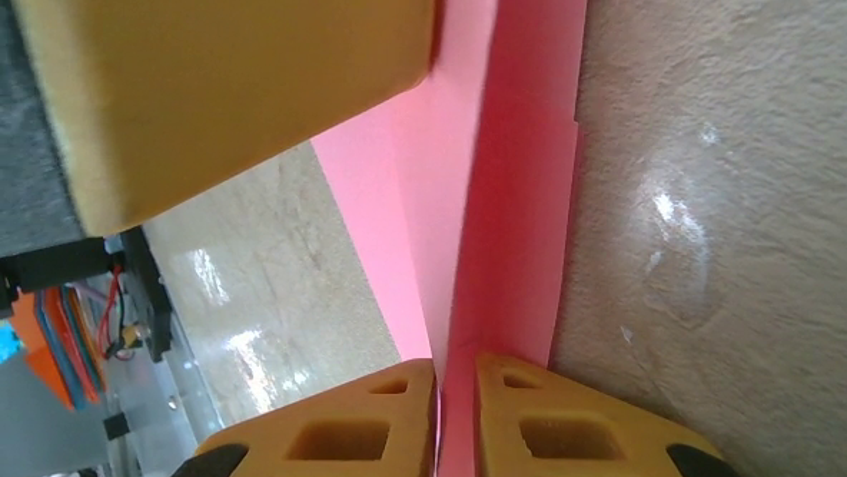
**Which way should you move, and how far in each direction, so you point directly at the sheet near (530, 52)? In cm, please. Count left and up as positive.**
[-0.9, +5.5]

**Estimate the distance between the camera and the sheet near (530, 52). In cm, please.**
7.0

